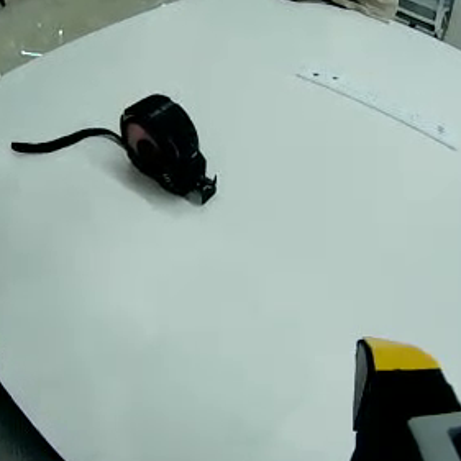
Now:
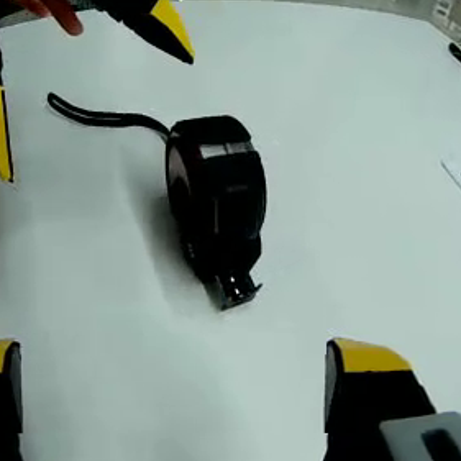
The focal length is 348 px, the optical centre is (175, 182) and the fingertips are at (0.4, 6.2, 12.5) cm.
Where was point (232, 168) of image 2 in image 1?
[170, 116]
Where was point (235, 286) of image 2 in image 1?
[202, 186]
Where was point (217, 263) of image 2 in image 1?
[185, 180]
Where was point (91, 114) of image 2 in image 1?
[50, 143]
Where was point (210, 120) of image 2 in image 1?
[144, 100]
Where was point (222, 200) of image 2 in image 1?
[173, 138]
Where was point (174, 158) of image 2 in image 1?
[133, 130]
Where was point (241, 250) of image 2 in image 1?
[195, 165]
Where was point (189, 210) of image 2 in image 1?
[157, 154]
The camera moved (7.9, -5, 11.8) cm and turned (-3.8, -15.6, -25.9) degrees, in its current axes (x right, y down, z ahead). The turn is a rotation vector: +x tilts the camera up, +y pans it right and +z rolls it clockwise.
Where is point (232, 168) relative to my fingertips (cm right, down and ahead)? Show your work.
Match in image 1: (170, 116)
Lens distortion: small
Without the rotation = (170, 116) rotated by (3.8, 15.6, 25.9) degrees = (301, 116)
Shift in x = 301 - 232 = 69 px
Pixels from centre = 301 - 175 = 126 px
Depth = (focal length · move right - pixels from centre · move ahead) / shift = (348 · 7.9 - 126 · 11.8) / 69 = (2749.2 - 1486.8) / 69 = 1262.4 / 69 = 18.3 cm
Right of the camera = (x - centre x) · depth / focal length = (232 - 175) · 18.3 / 348 = 3.0 cm
Down from the camera = (y - centre y) · depth / focal length = (168 - 182) · 18.3 / 348 = -0.7 cm
From the fingertips = (right, down, depth) - fingertips = (3.0, -0.7, 18.3) - (0.4, 6.2, 12.5) = (2.6, -6.9, 5.8) cm
Between the fingers? no
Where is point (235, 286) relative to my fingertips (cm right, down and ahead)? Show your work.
Match in image 1: (202, 186)
Lens distortion: small
Without the rotation = (202, 186) rotated by (3.8, 15.6, 25.9) degrees = (299, 197)
Shift in y = 197 - 286 = -89 px
Pixels from centre = 197 - 182 = 15 px
Depth = (focal length · move down - pixels from centre · move ahead) / shift = (348 · (-5) - 15 · 11.8) / (-89) = (-1740 - 177) / (-89) = -1917 / (-89) = 21.5 cm
Right of the camera ≈ 3.9 cm
Down from the camera ≈ 6.8 cm
From the fingertips = (right, down, depth) - fingertips = (3.9, 6.8, 21.5) - (0.4, 6.2, 12.5) = (3.5, 0.6, 9.0) cm
Between the fingers? no
